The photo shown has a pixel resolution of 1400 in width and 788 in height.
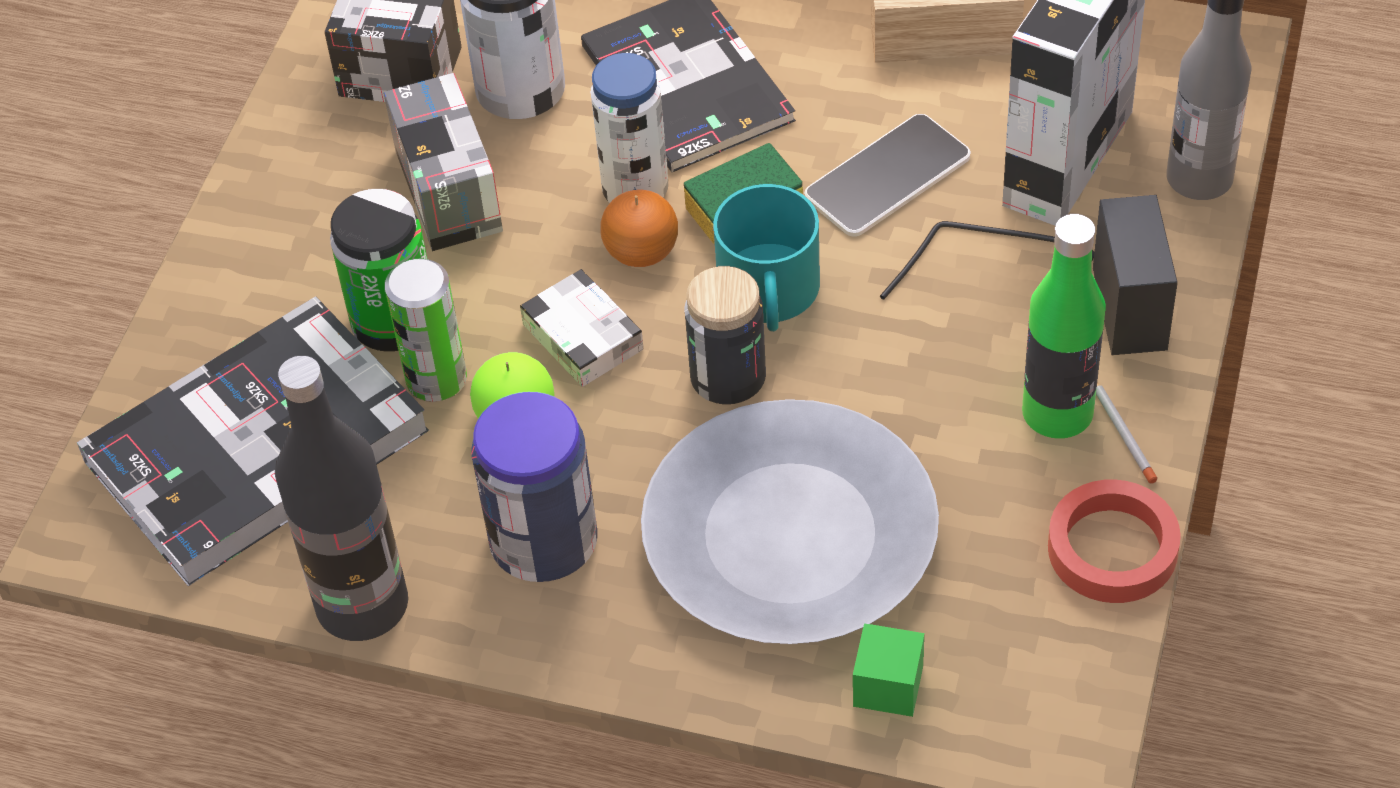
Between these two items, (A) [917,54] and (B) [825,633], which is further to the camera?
(A) [917,54]

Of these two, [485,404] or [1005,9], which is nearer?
[485,404]

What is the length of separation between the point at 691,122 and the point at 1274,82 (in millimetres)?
540

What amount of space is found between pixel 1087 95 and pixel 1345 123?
1.47 m

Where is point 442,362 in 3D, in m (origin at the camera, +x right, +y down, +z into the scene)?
(-0.216, -0.026, 2.231)

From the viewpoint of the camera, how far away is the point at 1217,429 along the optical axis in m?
3.06

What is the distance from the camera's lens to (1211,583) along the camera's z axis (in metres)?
3.19

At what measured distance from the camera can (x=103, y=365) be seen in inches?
136.92

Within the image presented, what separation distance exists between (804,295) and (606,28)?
0.39 meters

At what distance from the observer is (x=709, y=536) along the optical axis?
7.119 feet

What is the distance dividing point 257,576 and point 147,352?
0.879 ft

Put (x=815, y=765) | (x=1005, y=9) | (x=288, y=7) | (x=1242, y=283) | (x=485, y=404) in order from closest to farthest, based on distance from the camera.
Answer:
(x=815, y=765) → (x=485, y=404) → (x=1005, y=9) → (x=1242, y=283) → (x=288, y=7)

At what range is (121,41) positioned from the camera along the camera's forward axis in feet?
12.62

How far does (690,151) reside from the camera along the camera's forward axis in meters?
2.42

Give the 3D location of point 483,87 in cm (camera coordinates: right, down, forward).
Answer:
(-19.9, -28.2, 244.9)

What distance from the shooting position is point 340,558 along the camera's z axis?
2037 millimetres

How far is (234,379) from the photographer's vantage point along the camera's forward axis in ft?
7.42
